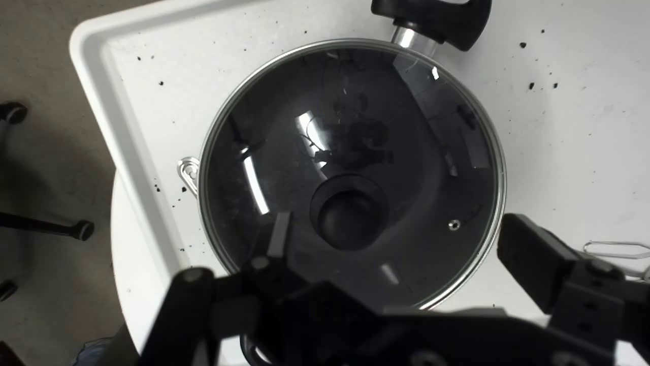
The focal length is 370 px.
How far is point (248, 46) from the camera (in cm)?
37.4
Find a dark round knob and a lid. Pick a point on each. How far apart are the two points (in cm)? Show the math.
Dark round knob: pixel (351, 217), depth ≈ 25.1 cm
Lid: pixel (404, 194), depth ≈ 39.6 cm
Gap across the image ≈ 6.8 cm
Depth gap = 39.6 − 25.1 = 14.5 cm
Straight-line distance = √(gap across the image² + depth gap²) = √(6.8² + 14.5²) = 16.0 cm
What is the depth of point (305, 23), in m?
0.365
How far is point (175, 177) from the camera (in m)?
0.428
